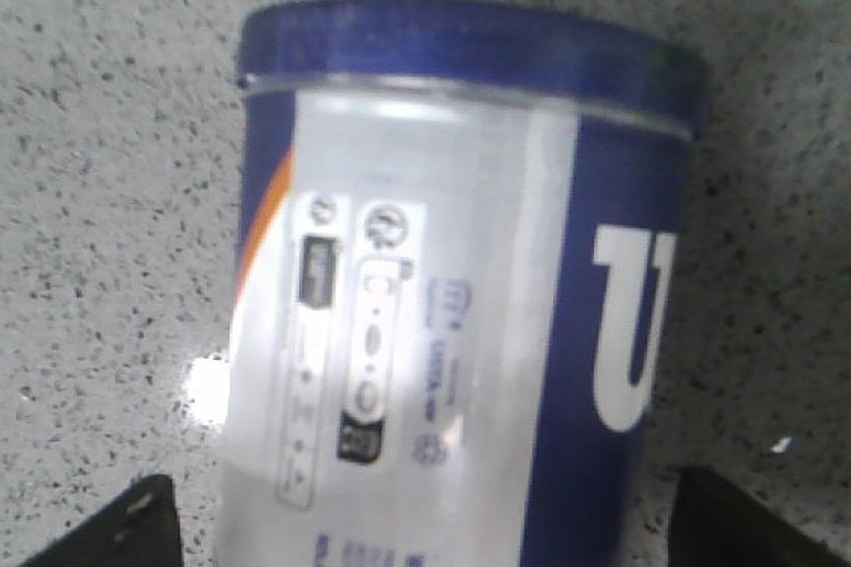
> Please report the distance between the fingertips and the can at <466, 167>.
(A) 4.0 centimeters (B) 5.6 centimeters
(B) 5.6 centimeters
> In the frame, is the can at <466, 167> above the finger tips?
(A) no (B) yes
(B) yes
